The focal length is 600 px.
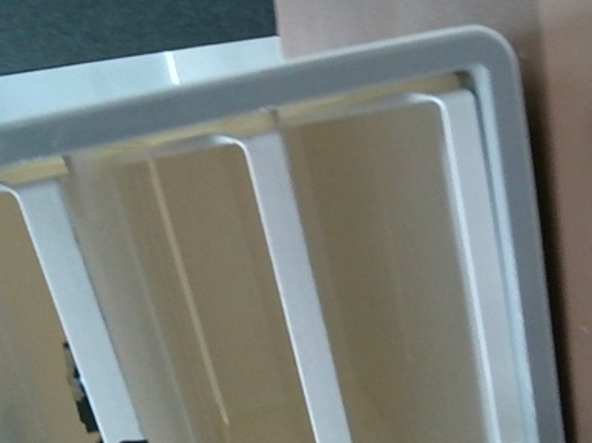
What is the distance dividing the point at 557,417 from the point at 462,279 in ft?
0.211

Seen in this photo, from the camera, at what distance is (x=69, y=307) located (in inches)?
7.32

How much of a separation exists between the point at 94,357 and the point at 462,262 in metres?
0.130

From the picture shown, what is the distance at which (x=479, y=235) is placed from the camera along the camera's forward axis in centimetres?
20.7

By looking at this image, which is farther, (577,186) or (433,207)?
(433,207)

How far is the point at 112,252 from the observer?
22.0 centimetres

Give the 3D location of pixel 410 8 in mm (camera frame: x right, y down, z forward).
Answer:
(55, -102, 287)

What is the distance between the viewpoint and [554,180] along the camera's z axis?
19.6 cm

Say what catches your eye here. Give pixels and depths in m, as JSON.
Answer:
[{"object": "cabinet", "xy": [321, 387], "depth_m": 0.202}]

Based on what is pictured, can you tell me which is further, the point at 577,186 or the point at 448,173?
the point at 448,173

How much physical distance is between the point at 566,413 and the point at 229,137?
16.2 cm

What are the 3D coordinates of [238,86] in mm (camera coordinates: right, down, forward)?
(-16, -39, 178)

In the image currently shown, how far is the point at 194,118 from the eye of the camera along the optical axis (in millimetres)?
178

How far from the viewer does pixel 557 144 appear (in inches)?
7.49

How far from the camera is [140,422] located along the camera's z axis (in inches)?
7.75

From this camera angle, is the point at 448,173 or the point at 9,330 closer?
the point at 448,173

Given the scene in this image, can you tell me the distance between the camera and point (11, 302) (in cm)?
28.3
